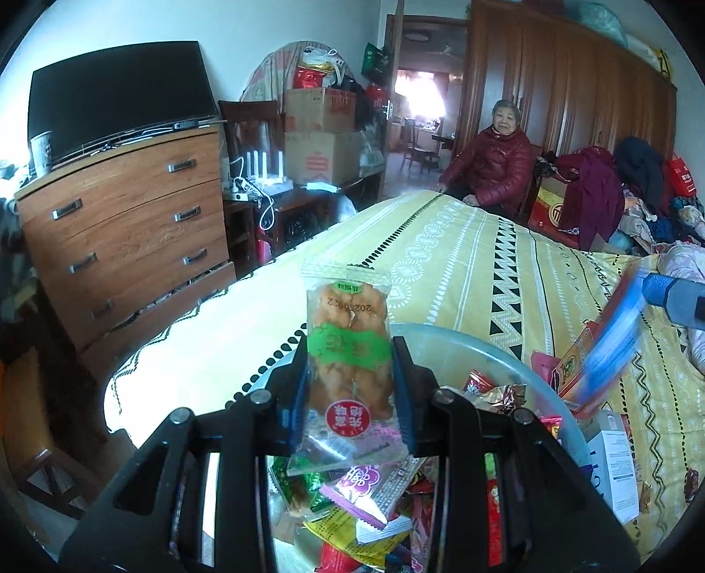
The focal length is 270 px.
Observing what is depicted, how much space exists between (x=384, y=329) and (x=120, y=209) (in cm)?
92.7

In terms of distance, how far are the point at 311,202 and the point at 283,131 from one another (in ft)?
1.720

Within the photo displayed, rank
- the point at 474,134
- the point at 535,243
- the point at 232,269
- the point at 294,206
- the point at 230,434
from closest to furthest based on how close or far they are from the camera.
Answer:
the point at 230,434
the point at 535,243
the point at 232,269
the point at 294,206
the point at 474,134

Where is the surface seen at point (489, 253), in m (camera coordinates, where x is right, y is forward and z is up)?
(0.444, 0.773, 0.087)

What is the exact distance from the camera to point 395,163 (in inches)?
119.71

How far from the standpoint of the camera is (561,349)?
18.25 inches

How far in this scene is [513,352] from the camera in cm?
43.9

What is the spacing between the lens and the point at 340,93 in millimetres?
1335

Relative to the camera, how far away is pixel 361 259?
623mm

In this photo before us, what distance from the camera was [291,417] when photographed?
7.0 centimetres

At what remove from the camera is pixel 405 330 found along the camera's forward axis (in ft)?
1.046

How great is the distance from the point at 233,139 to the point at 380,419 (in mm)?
1503

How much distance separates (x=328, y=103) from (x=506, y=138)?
1046 mm

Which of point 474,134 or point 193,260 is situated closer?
point 193,260

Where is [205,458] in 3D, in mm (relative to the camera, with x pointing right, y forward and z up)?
(-42, 58, -51)

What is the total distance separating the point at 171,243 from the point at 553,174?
6.783 feet

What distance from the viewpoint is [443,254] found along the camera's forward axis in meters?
0.705

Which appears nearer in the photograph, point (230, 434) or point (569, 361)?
point (230, 434)

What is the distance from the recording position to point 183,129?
2.343 feet

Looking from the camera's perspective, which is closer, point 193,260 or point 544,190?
point 193,260

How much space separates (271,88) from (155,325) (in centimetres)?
144.2

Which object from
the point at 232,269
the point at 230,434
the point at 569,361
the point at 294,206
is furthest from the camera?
the point at 294,206

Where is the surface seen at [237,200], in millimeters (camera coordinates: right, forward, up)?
(-504, 1119, 366)
